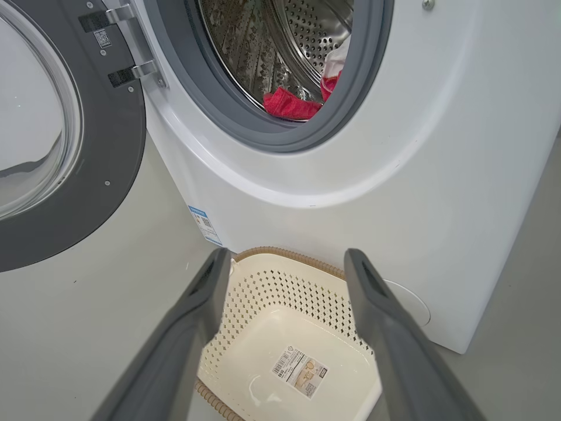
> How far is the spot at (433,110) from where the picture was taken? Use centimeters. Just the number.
24.8
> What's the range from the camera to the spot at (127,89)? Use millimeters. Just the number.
444
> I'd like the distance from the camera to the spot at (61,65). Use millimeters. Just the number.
380
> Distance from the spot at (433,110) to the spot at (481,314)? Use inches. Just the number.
10.1
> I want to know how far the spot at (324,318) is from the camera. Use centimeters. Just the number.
50.0
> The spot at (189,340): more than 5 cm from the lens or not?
yes
